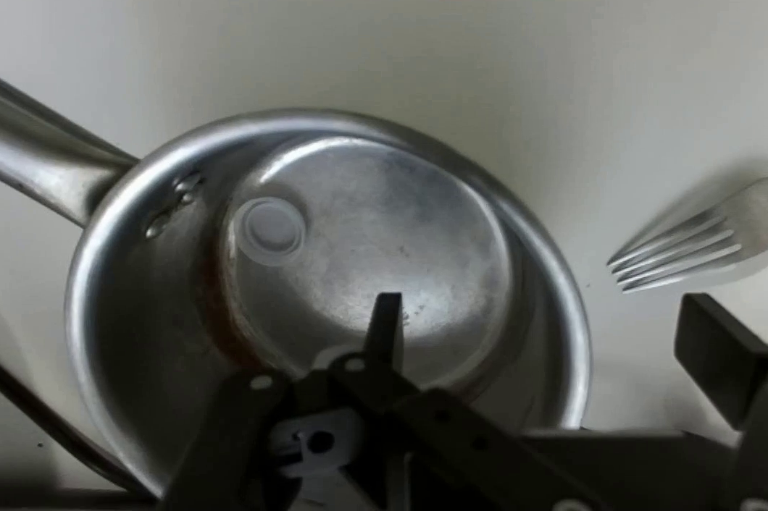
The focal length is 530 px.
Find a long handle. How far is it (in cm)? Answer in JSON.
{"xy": [41, 149], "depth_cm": 14.4}
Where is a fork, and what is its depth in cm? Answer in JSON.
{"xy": [766, 214], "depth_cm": 21.6}
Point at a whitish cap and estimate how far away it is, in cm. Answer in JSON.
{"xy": [269, 233], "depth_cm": 22.8}
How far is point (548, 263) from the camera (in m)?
0.154
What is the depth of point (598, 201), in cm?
22.5
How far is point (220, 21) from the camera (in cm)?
20.5
